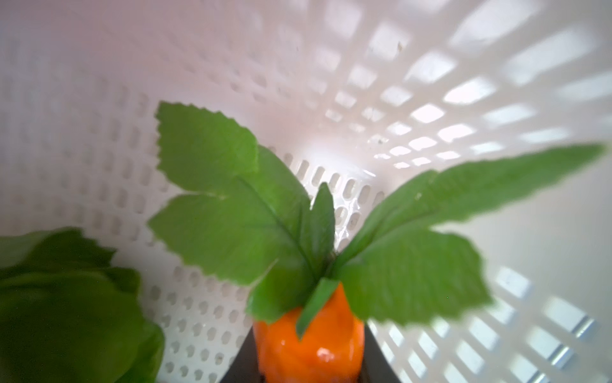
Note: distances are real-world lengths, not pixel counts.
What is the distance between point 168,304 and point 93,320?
30mm

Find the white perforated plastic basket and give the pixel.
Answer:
(430,99)

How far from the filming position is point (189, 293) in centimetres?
12.2

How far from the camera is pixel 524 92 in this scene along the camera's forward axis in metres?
0.053

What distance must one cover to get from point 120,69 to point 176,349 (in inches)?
5.72

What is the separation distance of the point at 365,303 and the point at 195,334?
0.382ft

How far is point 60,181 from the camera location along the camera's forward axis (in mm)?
111

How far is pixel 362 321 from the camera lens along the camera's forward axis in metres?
0.072

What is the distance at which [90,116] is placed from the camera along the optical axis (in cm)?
10.2

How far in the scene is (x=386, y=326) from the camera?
0.133m

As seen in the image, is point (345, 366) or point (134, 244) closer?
point (345, 366)

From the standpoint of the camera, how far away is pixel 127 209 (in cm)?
11.3

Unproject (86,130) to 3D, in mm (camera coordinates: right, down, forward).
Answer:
(-108, -26, 104)

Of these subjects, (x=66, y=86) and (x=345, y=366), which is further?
(x=66, y=86)

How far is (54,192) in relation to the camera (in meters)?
0.112

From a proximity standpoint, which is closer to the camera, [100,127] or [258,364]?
[258,364]

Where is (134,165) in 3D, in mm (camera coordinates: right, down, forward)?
(-90, -11, 110)

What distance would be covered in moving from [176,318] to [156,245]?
0.043 m
